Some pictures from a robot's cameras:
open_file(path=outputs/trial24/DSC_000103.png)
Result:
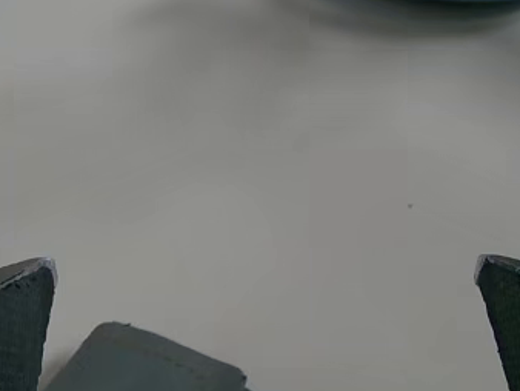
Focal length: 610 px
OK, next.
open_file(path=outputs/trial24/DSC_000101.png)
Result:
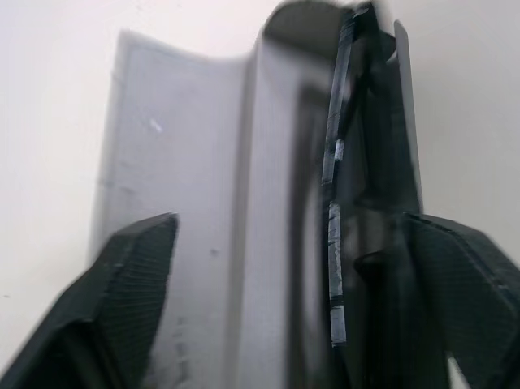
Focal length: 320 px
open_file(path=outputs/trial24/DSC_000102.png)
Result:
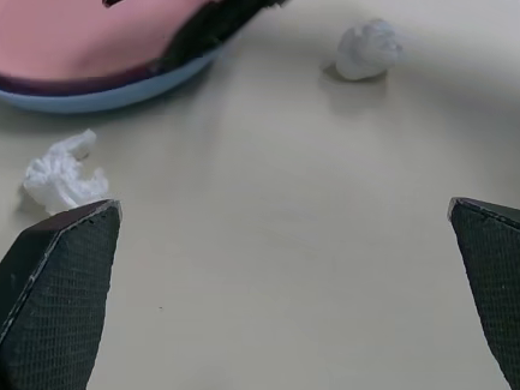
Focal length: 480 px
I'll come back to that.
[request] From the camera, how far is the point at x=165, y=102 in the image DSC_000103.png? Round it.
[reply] 27 centimeters
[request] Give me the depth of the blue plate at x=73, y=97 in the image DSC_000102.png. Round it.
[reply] 26 centimeters
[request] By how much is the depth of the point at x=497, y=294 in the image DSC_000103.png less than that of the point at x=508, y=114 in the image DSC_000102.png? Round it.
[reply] 18 centimeters
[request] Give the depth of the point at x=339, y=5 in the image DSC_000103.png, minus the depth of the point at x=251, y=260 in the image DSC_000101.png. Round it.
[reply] 22 centimeters
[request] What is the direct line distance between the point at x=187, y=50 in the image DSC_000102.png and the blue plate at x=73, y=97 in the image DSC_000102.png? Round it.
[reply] 7 centimeters
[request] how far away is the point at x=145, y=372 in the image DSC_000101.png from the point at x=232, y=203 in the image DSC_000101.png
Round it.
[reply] 7 centimeters
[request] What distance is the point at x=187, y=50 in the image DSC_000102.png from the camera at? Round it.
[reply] 27 centimeters
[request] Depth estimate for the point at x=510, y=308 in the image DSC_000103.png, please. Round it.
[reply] 9 centimeters
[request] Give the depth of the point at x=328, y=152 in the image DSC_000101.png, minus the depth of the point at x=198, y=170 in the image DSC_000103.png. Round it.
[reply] -13 centimeters
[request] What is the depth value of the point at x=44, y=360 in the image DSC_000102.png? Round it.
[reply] 7 centimeters
